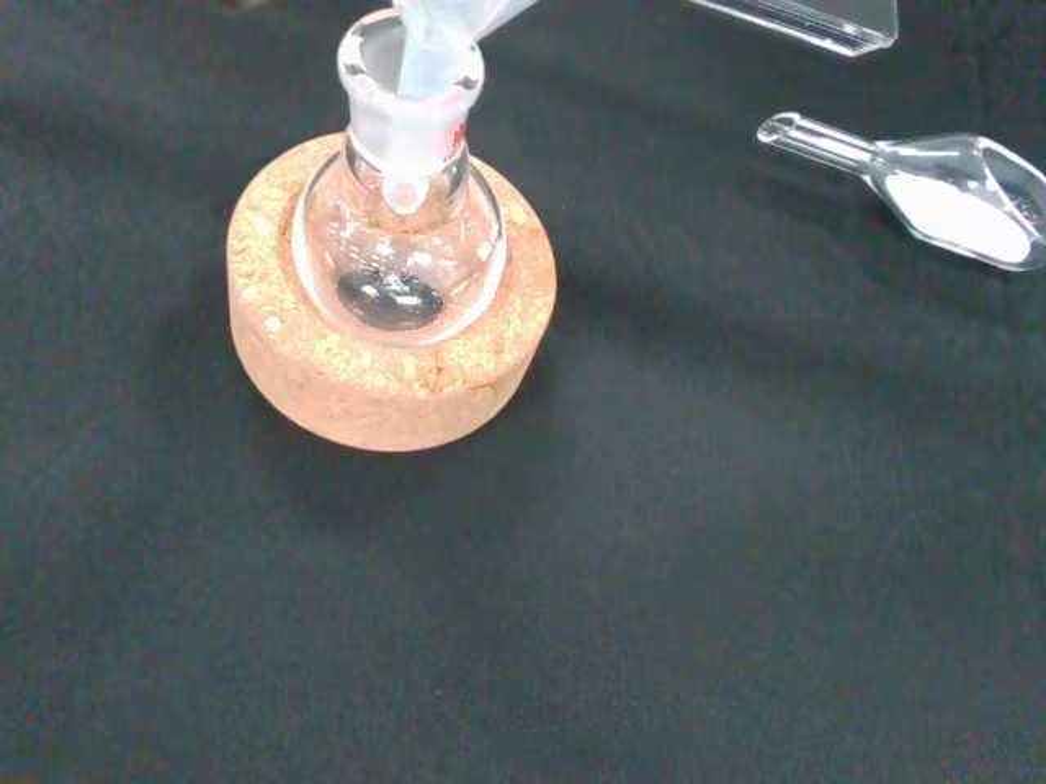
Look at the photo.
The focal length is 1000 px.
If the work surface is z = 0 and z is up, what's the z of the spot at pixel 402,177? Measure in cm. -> Around 6.3 cm
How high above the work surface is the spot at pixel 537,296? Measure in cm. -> Around 3.0 cm
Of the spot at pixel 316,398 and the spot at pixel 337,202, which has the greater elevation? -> The spot at pixel 337,202
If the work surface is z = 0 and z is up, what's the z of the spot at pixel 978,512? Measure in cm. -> Around 0.0 cm
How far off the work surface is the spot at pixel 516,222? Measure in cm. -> Around 3.0 cm
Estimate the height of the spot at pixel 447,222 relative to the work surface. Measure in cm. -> Around 4.9 cm
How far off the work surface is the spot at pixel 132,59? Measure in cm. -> Around 0.0 cm
